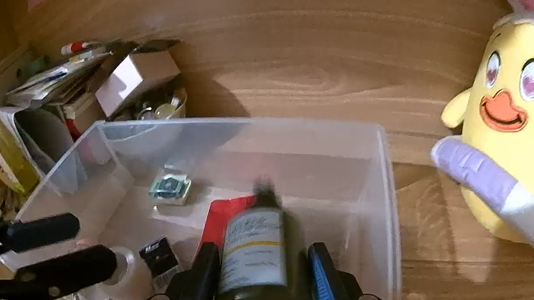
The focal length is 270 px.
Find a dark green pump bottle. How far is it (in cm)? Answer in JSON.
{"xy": [262, 297], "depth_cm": 8.9}
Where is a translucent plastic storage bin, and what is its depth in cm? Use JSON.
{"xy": [330, 171], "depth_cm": 19.9}
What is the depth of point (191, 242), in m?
0.21
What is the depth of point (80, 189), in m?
0.21
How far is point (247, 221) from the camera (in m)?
0.11
